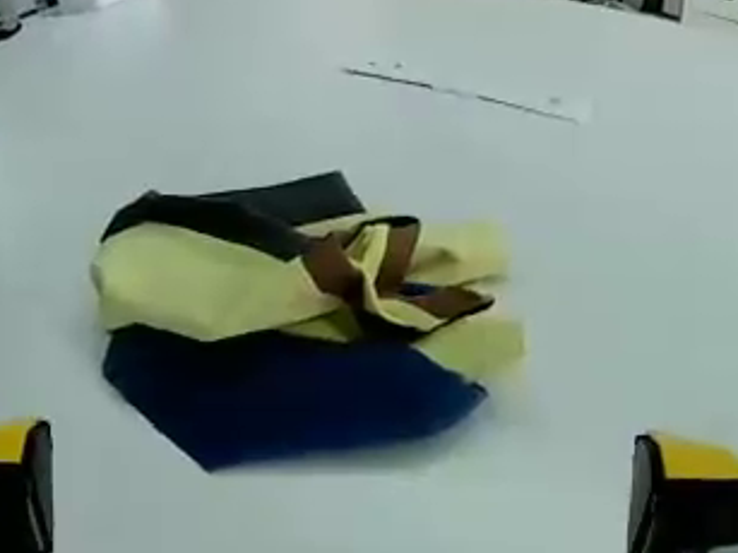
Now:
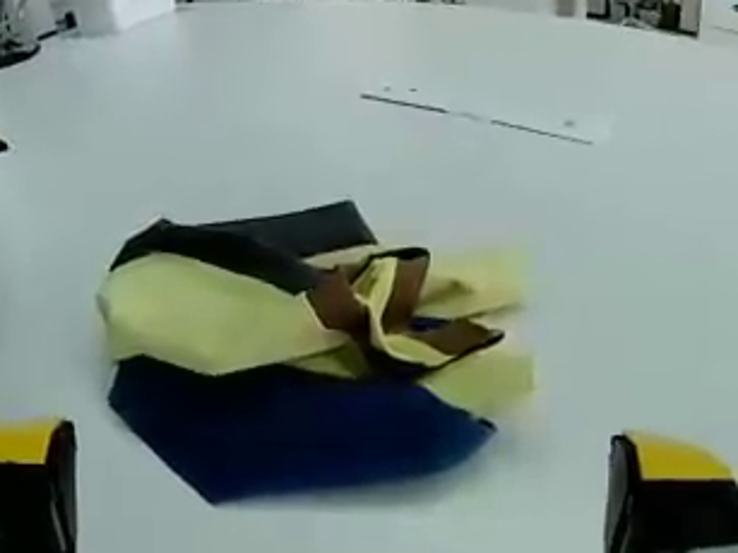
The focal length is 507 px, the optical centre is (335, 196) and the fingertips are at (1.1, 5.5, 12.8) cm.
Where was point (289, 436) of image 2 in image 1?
[284, 400]
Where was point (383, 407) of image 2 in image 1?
[376, 370]
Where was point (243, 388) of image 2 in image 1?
[237, 353]
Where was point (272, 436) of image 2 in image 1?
[267, 401]
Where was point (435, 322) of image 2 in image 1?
[426, 289]
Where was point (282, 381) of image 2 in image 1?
[276, 346]
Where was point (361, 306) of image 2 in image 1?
[355, 270]
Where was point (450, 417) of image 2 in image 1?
[443, 380]
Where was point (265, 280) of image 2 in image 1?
[258, 248]
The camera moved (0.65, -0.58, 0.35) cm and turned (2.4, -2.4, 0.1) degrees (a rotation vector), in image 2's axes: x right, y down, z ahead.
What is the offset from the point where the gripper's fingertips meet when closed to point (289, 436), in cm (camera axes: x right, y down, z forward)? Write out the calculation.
Match in image 1: (284, 400)
Lens distortion: noticeable, but triangulation still works here
With the camera's turn undone = (284, 400) rotated by (-2.4, 2.4, -0.1) degrees = (305, 424)
Shift in x = 305 - 289 = 16 px
Pixels from centre = 305 - 335 = -30 px
Depth = (focal length · move right - pixels from centre · move ahead) / shift = (507 · 0.65 - (-30) · 0.35) / 16 = (329.55 - (-10.5)) / 16 = 340.05 / 16 = 21.3 cm
Right of the camera ≈ -2.1 cm
Down from the camera ≈ 11.0 cm
From the fingertips = (right, down, depth) - fingertips = (-2.1, 11.0, 21.3) - (1.1, 5.5, 12.8) = (-3.2, 5.5, 8.5) cm
Is that point where the fingertips would close? no
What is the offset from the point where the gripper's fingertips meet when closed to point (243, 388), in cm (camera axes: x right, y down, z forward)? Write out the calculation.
Match in image 1: (237, 353)
Lens distortion: small
With the camera's turn undone = (237, 353) rotated by (-2.4, 2.4, -0.1) degrees = (258, 376)
Shift in x = 258 - 243 = 15 px
Pixels from centre = 258 - 335 = -77 px
Depth = (focal length · move right - pixels from centre · move ahead) / shift = (507 · 0.65 - (-77) · 0.35) / 15 = (329.55 - (-26.95)) / 15 = 356.5 / 15 = 23.8 cm
Right of the camera ≈ -4.6 cm
Down from the camera ≈ 9.6 cm
From the fingertips = (right, down, depth) - fingertips = (-4.6, 9.6, 23.8) - (1.1, 5.5, 12.8) = (-5.7, 4.1, 11.0) cm
Is that point where the fingertips would close? no
